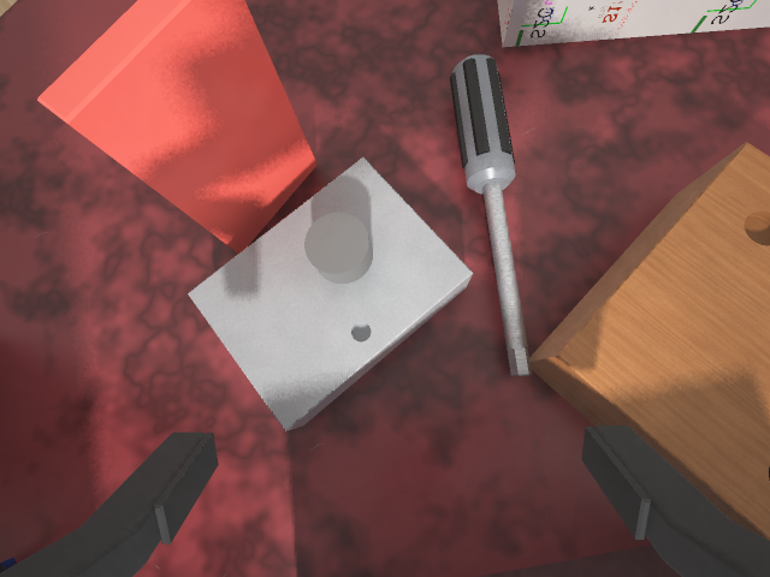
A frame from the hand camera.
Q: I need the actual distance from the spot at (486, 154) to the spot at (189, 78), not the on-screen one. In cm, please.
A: 10.8 cm.
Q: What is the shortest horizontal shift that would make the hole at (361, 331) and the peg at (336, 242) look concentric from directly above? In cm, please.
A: 3.0 cm.
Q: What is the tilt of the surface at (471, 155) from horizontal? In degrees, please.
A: 52 deg.
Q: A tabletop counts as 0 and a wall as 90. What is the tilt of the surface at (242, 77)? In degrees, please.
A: 90 deg.
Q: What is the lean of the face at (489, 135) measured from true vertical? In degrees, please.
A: 81 deg.
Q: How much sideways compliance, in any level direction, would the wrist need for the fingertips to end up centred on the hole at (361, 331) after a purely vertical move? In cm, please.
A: 3.7 cm.
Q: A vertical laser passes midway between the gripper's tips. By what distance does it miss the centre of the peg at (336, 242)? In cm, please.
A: 6.7 cm.
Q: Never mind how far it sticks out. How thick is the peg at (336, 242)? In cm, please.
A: 2.3 cm.
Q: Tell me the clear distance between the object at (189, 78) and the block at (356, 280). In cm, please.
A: 1.2 cm.
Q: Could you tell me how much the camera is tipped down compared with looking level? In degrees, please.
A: 75 deg.
